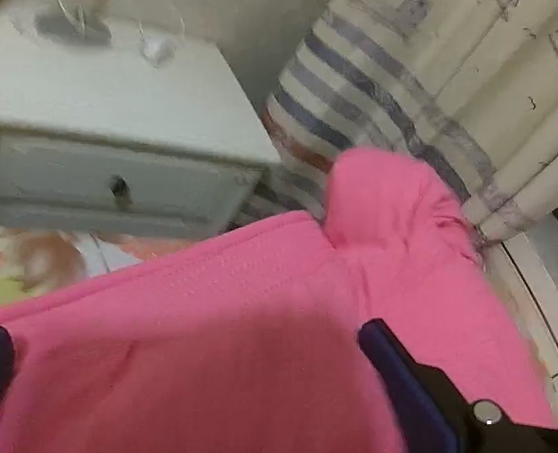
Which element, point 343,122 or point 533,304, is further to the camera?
point 343,122

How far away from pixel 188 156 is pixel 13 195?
27.8 cm

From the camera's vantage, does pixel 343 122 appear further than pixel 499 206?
Yes

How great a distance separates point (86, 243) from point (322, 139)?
611mm

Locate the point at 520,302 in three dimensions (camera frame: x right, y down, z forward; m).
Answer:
(0.371, 0.112, 0.551)

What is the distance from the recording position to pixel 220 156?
646 mm

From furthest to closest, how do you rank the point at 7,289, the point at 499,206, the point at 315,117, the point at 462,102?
the point at 315,117, the point at 462,102, the point at 499,206, the point at 7,289

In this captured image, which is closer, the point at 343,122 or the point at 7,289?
the point at 7,289

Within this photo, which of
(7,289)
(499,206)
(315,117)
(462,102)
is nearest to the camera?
(7,289)

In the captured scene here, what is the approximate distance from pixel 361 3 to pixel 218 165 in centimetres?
40.1

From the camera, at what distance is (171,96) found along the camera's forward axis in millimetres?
658

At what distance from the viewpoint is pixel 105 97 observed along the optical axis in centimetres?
56.7

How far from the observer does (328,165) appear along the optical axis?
2.727 ft

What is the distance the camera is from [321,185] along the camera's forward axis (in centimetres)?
86.5

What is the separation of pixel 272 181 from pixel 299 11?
17.38 inches

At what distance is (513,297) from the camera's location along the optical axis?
551 millimetres

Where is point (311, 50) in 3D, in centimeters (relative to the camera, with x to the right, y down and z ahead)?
(7.4, -33.1, 75.0)

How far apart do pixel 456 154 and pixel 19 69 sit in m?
0.70

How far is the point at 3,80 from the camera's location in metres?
0.47

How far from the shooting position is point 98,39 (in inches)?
25.70

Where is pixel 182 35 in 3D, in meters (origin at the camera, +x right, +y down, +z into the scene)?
(-0.198, -0.426, 0.845)

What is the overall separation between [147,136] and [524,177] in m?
0.52

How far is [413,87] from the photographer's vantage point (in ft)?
2.37
